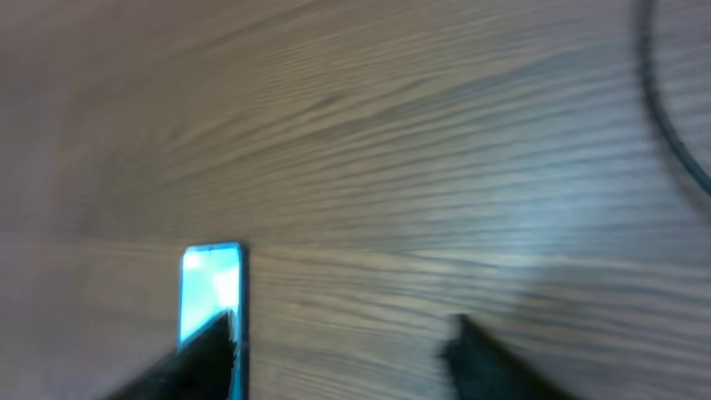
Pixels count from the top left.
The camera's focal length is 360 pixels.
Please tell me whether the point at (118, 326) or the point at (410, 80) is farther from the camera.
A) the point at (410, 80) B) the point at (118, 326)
B)
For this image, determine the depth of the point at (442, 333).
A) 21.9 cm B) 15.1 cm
A)
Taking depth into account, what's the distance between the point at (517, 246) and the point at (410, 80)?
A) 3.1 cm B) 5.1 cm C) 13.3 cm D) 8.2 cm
C)
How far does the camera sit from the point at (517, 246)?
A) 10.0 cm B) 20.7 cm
B)
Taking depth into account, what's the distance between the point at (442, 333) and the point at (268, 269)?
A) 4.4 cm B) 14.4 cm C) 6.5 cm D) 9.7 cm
B)
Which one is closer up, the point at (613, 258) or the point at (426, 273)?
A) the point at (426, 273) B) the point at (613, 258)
B)
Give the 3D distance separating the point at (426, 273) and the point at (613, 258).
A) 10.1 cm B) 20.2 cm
A)
